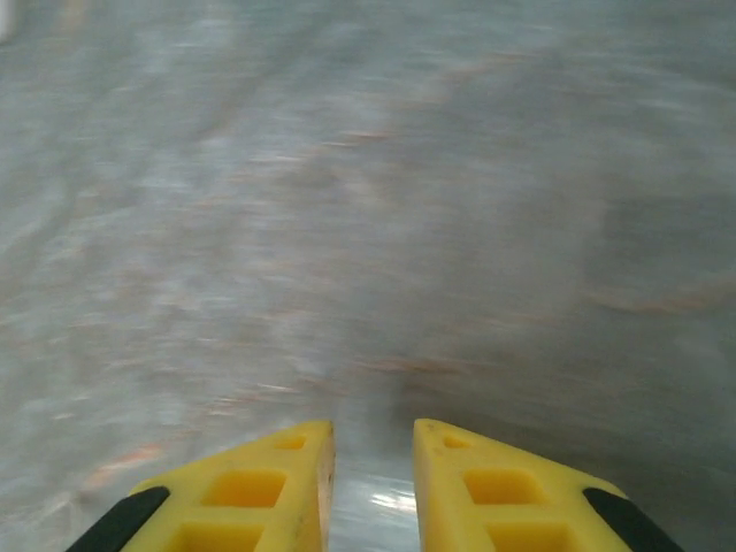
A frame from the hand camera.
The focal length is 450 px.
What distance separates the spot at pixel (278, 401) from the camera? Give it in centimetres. 12.1 cm.
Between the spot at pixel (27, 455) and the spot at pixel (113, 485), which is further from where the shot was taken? The spot at pixel (27, 455).
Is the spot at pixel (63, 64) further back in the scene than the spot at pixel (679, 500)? Yes.
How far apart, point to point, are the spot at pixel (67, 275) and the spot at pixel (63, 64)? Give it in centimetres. 8.2 cm.
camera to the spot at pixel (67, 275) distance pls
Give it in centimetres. 17.7 cm.
